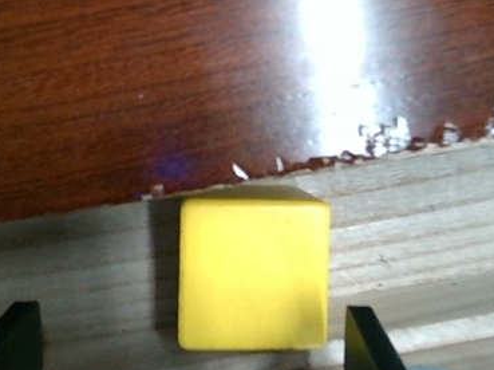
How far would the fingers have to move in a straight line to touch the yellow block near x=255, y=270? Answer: 0.9 in
